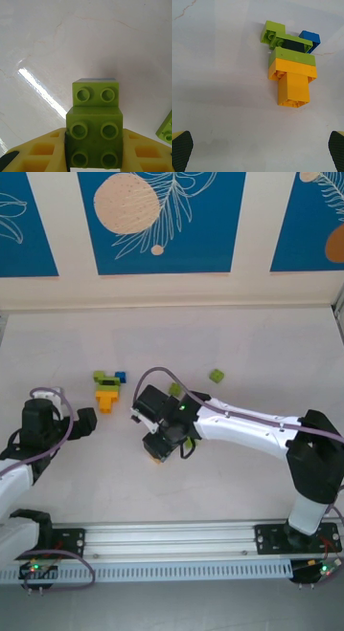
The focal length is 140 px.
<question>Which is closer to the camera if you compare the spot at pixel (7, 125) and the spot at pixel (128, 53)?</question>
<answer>the spot at pixel (128, 53)</answer>
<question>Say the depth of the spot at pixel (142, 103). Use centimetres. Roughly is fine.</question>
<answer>17 centimetres</answer>
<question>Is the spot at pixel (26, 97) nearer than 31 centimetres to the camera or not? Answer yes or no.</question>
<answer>yes</answer>
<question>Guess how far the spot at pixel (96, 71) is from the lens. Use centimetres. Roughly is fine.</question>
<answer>17 centimetres</answer>
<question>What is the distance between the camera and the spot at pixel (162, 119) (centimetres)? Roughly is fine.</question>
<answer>17 centimetres</answer>
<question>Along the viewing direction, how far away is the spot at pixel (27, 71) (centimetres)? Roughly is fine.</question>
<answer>18 centimetres</answer>
